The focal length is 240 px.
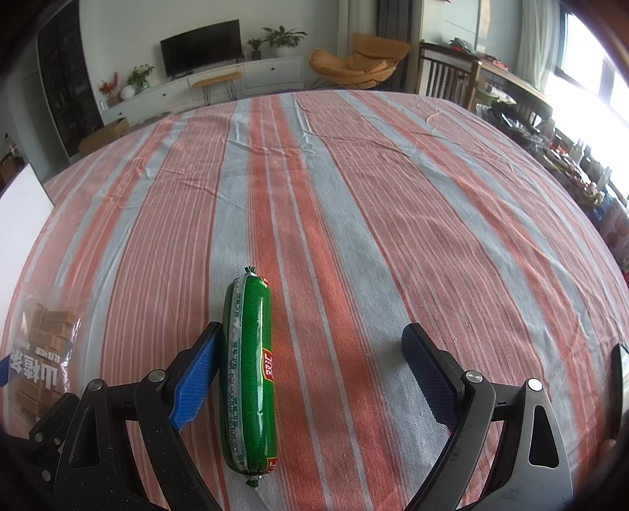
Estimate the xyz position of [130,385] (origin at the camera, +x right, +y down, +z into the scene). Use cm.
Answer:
(-6.5, 4.5, 6.0)

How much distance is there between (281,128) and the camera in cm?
26.9

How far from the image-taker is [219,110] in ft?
1.14

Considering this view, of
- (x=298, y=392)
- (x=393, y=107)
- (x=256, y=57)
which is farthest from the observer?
(x=256, y=57)

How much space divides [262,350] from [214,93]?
8.884 feet

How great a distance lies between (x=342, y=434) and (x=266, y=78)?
2731 millimetres

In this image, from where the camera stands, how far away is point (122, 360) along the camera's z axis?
4.03 inches

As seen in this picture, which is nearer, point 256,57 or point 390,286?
point 390,286

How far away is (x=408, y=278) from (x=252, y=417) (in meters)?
0.11

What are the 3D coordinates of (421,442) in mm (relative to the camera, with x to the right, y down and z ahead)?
(51, 84, 80)

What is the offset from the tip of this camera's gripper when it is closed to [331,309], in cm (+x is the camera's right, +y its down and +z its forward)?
(0.9, -1.0, -0.4)

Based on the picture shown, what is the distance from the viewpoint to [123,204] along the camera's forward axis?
192 mm

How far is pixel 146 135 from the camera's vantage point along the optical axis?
31.8cm

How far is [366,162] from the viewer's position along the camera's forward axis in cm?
21.4

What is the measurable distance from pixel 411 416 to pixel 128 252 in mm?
216

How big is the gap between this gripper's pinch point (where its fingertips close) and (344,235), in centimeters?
6.3

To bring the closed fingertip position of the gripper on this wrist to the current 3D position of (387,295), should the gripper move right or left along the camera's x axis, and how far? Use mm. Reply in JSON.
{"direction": "right", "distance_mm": 41}

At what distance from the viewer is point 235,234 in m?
0.16

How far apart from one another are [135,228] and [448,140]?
1.244 feet

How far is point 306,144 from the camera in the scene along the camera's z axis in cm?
23.6

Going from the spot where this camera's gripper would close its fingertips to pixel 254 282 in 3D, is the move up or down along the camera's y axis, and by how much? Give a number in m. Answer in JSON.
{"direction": "up", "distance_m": 0.026}

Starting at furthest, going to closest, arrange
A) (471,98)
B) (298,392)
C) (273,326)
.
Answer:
(471,98), (273,326), (298,392)

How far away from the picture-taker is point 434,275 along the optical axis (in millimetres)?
136

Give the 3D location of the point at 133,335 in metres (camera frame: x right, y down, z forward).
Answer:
(-0.108, 0.046, 0.113)

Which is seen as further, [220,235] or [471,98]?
[471,98]

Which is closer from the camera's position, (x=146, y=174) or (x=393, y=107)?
(x=146, y=174)

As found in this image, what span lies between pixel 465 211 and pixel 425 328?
0.394 feet
